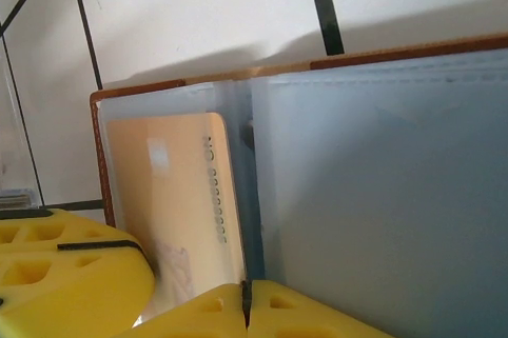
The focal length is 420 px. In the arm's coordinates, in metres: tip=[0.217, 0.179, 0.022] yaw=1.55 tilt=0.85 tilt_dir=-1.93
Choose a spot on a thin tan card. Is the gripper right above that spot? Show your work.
Thin tan card: pixel (172, 167)
Where the gripper would land: (286, 286)
Gap right in the picture ≈ -0.028 m
Gap up in the picture ≈ 0.027 m
Picture right, in the arm's axes = (cos(yaw), sin(yaw)) = (cos(1.55), sin(1.55)) = (0.021, 1.000)
Picture up, in the arm's axes = (-sin(yaw), cos(yaw)) = (-1.000, 0.021)
Move = gap right × picture right + gap up × picture up = -0.028 × (0.021, 1.000) + 0.027 × (-1.000, 0.021) = (-0.028, -0.027) m
Goal = tip + move = (0.217, 0.179) + (-0.028, -0.027) = (0.189, 0.152) m
Length of the move = √((-0.028)² + (-0.027)²) = 0.039 m
Lined up (within 0.02 m)? 0.039 ≥ 0.02, so no
